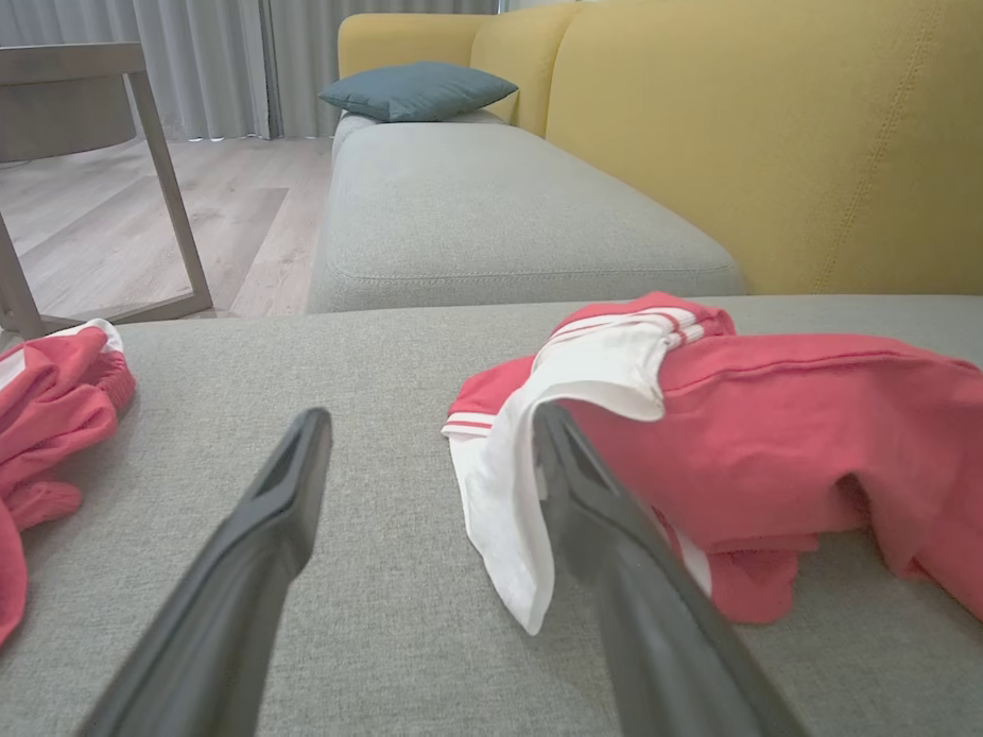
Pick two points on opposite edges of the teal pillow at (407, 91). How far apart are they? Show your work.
Real span ≈ 64.3 cm
Opposite edges: (322, 91), (513, 91)
Span in the image = 513 - 322 = 191 px
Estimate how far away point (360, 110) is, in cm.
165.8
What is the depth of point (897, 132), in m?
0.527
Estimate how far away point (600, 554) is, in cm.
7.7
